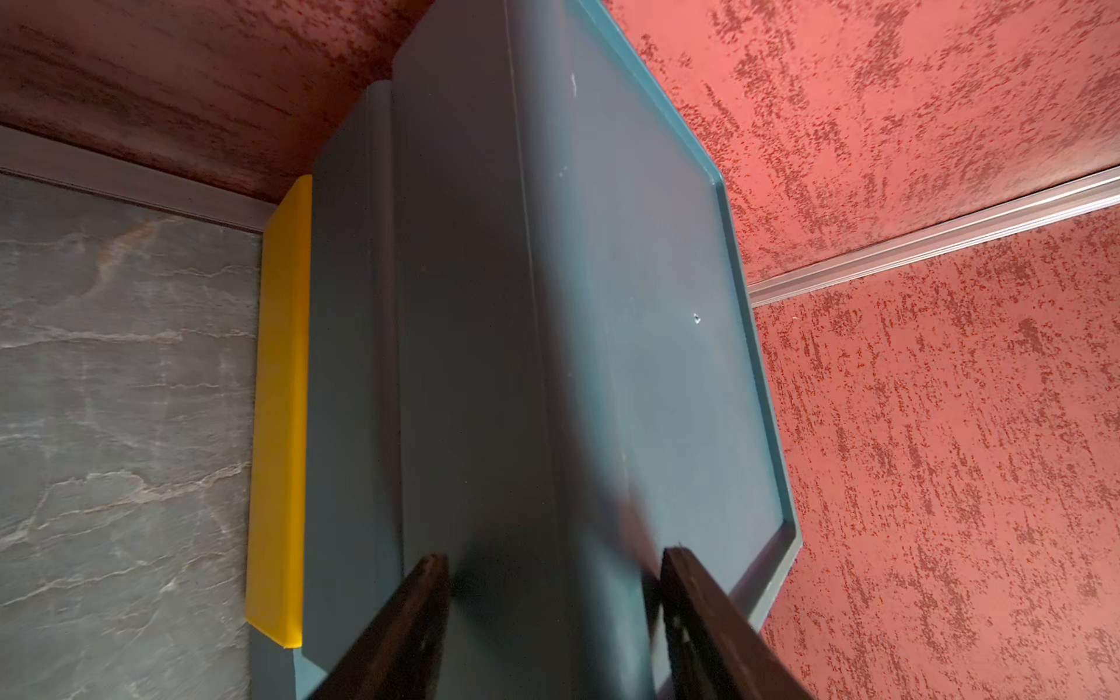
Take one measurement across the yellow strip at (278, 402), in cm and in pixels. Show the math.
True span ≈ 19.8 cm
Edges: (273, 639), (283, 199)
Span in pixels = √((283 - 273)² + (639 - 199)²) = 440 px
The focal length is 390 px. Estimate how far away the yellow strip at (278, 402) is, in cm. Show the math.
Distance from the camera = focal length × true span / span in pixels = 390 × 19.8 / 440 = 17.6 cm
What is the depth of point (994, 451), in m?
0.514
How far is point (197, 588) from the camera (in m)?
0.191
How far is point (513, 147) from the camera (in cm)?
9.9
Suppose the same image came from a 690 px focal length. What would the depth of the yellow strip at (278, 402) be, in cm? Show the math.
Distance from the camera = focal length × true span / span in pixels = 690 × 19.8 / 440 = 31.1 cm
